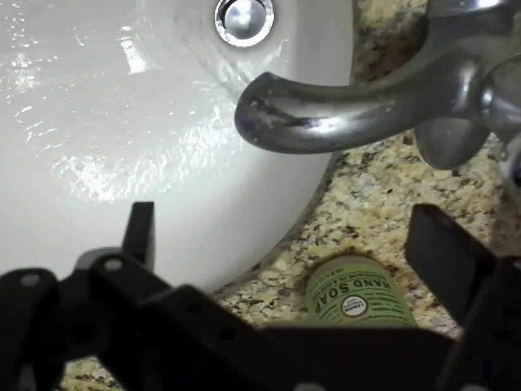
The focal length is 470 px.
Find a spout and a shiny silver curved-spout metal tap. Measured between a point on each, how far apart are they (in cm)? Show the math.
Spout: pixel (297, 117), depth ≈ 22.1 cm
Shiny silver curved-spout metal tap: pixel (487, 80), depth ≈ 22.2 cm
Offset in the image plane ≈ 9.2 cm
Depth offset = 22.2 - 22.1 = 0.1 cm
Distance = √(offset in the image plane² + depth offset²) = √(9.2² + 0.1²) = 9.2 cm
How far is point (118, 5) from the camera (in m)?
0.397
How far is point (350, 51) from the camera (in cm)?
29.8
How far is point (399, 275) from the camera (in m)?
0.374
